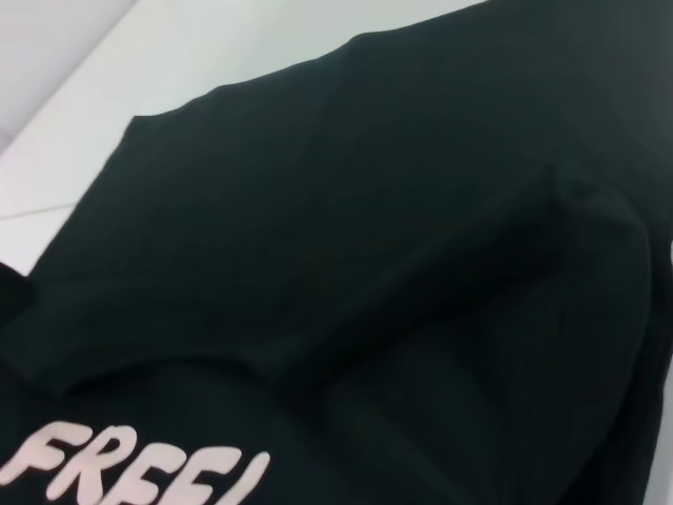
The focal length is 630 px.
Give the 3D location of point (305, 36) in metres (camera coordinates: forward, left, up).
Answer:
(0.647, 0.037, 0.221)

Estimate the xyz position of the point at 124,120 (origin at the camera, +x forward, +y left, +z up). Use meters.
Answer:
(0.757, 0.257, 0.158)

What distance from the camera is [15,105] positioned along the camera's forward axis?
96.4cm

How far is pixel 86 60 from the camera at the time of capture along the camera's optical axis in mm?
1059

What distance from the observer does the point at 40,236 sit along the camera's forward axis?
653mm

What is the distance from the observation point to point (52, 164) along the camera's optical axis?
0.788 metres

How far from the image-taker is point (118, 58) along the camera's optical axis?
0.962 m

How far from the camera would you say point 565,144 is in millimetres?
341

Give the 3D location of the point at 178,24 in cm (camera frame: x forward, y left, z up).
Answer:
(91.4, 23.3, 32.7)

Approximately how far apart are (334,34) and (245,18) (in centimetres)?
21.6

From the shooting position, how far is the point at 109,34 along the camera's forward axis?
42.93 inches

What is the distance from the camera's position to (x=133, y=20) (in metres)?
1.075

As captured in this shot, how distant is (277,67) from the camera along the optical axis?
0.627 metres
